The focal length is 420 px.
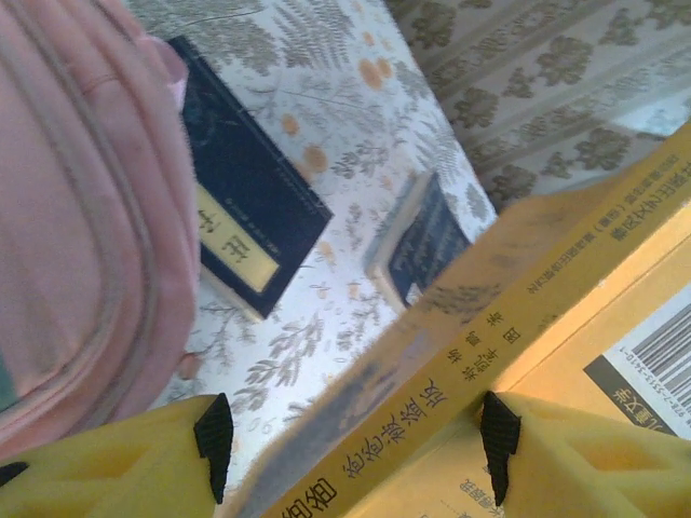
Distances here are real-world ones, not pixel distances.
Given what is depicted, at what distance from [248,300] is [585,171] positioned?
58.1 centimetres

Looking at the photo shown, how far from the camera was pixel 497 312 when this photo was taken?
0.309ft

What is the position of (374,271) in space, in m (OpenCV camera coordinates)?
(0.024, 0.011, 0.407)

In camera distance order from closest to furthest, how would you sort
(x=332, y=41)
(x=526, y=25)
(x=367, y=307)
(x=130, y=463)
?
1. (x=130, y=463)
2. (x=367, y=307)
3. (x=332, y=41)
4. (x=526, y=25)

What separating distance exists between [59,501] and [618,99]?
2.320 ft

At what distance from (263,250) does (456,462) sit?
0.233m

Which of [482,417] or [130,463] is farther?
[482,417]

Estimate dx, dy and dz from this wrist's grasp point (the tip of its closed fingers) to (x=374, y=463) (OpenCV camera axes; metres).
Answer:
(0.003, 0.009, -0.005)

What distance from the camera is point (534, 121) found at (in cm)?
63.8

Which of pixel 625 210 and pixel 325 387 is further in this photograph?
pixel 325 387

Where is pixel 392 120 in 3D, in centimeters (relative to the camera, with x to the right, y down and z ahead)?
(5.3, -17.2, 51.7)

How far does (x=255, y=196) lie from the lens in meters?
0.321

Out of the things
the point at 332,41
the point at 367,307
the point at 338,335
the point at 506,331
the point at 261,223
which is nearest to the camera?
the point at 506,331

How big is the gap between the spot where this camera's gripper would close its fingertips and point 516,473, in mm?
34

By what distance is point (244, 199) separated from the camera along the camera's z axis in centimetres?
31.3

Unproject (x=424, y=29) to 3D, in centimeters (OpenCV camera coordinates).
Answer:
(11.7, -35.5, 64.4)

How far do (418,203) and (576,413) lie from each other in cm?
40.3

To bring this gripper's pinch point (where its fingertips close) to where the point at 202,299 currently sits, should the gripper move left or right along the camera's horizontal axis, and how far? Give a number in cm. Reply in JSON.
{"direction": "left", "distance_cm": 10.1}

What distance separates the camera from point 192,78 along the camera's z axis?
30.6 cm

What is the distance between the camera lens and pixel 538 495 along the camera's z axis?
0.224 feet

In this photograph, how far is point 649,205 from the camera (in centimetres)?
9.3

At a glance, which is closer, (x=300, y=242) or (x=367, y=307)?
(x=300, y=242)

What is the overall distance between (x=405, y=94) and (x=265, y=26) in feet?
0.732

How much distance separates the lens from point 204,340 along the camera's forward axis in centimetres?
27.7

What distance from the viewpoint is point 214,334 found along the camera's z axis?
283mm

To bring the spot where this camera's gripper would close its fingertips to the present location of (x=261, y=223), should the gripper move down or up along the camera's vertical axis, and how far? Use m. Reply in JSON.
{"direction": "up", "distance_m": 0.061}

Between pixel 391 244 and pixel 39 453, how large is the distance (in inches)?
14.61
